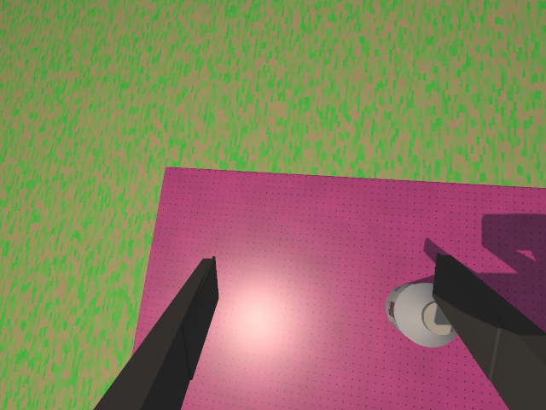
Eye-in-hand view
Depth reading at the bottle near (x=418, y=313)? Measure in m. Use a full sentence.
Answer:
From the viewpoint of this photo, the bottle near (x=418, y=313) is 0.38 m away.
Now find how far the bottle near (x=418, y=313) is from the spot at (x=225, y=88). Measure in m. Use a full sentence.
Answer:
The segment joining the spot at (x=225, y=88) and the bottle near (x=418, y=313) has a length of 1.30 m.
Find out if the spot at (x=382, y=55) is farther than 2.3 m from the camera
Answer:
no
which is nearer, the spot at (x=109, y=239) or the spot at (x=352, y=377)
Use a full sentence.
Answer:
The spot at (x=109, y=239) and the spot at (x=352, y=377) differ in depth, and the closer of them is the spot at (x=352, y=377).
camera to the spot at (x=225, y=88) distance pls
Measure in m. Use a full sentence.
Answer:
The depth of the spot at (x=225, y=88) is 1.49 m.
